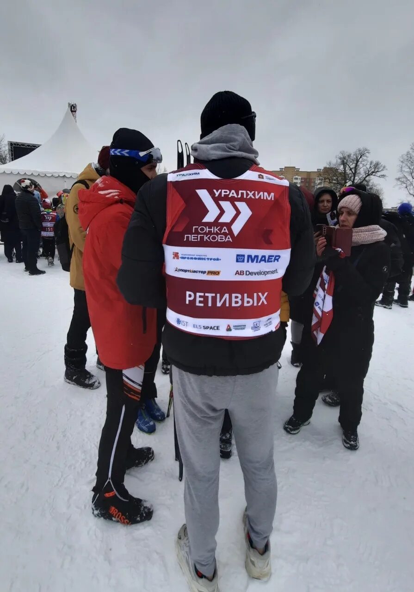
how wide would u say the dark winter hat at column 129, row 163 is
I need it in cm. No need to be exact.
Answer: about 22 cm
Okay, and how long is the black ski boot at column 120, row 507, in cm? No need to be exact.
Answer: about 29 cm
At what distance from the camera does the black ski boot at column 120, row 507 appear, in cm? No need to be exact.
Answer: about 172 cm
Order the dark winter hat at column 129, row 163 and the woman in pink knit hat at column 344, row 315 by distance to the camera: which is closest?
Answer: the dark winter hat
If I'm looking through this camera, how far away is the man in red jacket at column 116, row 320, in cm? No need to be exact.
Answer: about 163 cm
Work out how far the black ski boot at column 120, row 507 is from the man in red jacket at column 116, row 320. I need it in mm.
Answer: about 874 mm
